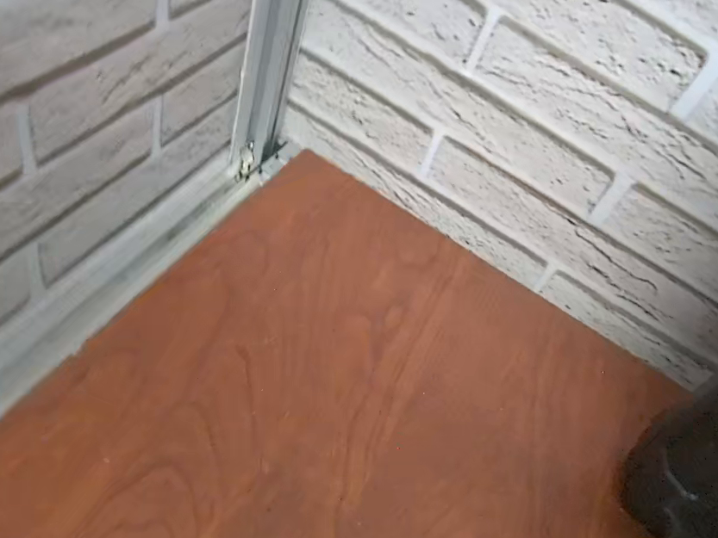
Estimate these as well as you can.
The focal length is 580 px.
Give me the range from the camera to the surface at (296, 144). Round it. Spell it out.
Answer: fifty-six centimetres
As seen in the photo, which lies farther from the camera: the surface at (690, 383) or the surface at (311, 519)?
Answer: the surface at (690, 383)
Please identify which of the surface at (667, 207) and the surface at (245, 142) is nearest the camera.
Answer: the surface at (667, 207)
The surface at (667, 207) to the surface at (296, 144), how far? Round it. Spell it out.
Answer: thirty-two centimetres
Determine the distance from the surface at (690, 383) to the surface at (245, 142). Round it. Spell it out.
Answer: forty-four centimetres
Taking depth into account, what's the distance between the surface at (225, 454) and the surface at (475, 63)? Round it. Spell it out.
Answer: thirty-two centimetres
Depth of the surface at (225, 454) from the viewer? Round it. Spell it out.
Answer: thirty-two centimetres
